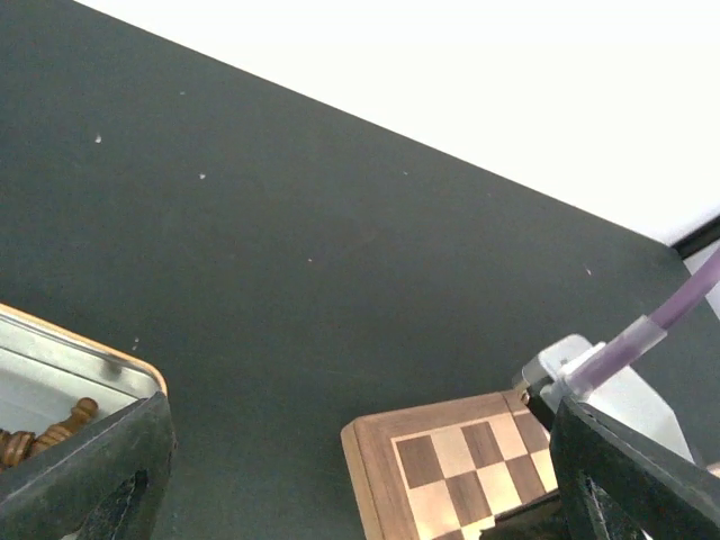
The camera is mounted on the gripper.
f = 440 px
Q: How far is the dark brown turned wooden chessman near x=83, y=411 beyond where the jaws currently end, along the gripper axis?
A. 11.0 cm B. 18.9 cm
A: A
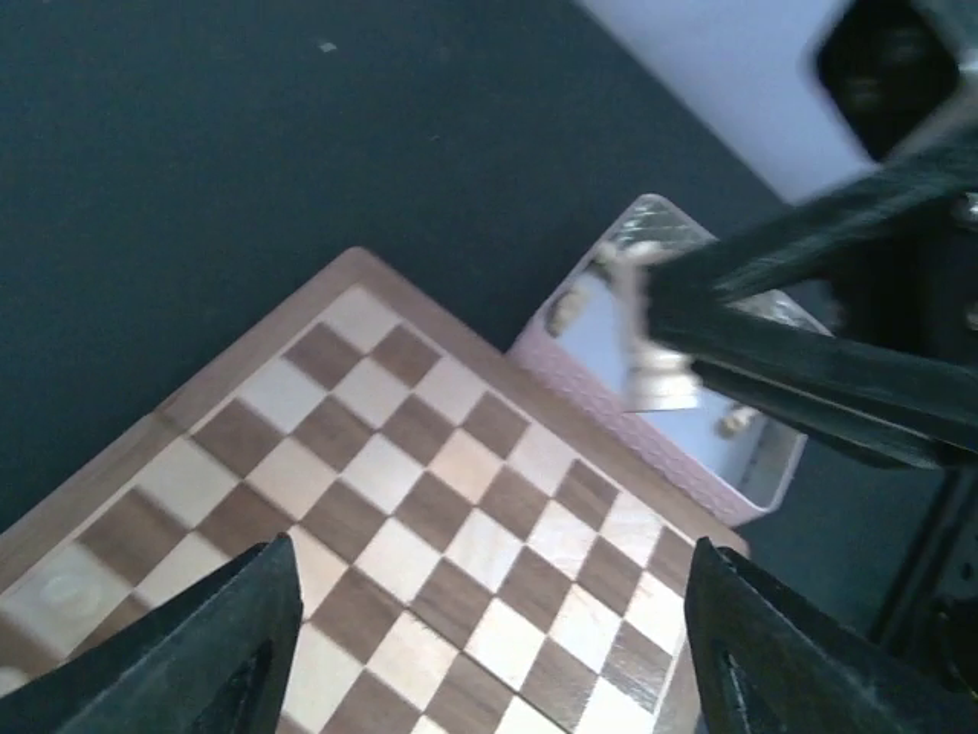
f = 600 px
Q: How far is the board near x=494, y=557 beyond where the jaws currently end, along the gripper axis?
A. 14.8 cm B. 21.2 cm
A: A
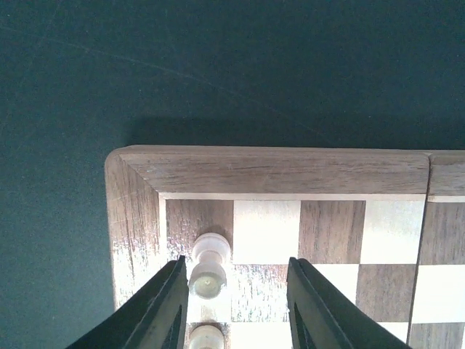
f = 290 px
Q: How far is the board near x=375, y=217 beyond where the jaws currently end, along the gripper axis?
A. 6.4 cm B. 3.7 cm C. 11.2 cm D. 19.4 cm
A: B
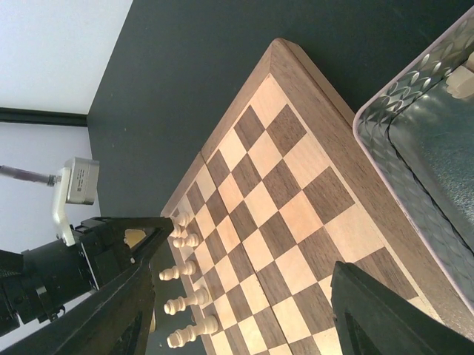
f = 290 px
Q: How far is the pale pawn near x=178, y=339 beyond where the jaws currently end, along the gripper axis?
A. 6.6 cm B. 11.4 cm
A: B
